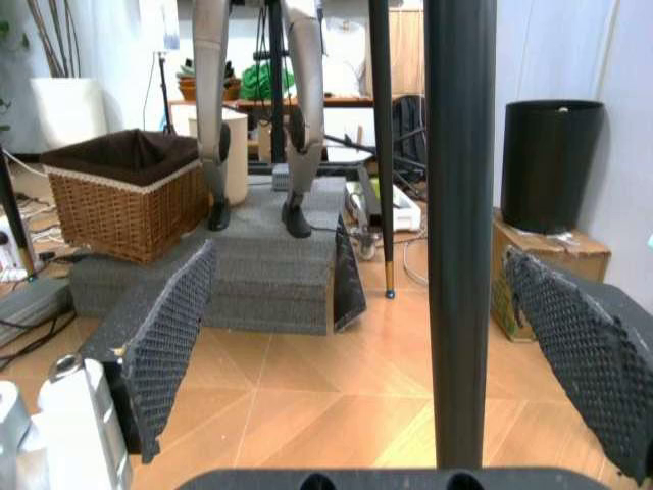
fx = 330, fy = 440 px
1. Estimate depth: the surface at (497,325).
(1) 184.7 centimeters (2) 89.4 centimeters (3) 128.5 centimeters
2
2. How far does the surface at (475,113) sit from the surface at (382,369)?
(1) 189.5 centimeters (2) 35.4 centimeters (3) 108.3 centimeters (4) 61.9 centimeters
4
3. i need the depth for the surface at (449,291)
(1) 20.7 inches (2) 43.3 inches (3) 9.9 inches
3
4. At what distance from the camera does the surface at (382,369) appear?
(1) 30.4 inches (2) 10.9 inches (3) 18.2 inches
1
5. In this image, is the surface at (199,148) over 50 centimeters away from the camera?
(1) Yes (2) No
1
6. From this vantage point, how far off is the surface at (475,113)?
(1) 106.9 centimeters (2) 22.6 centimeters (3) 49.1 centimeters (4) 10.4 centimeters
2
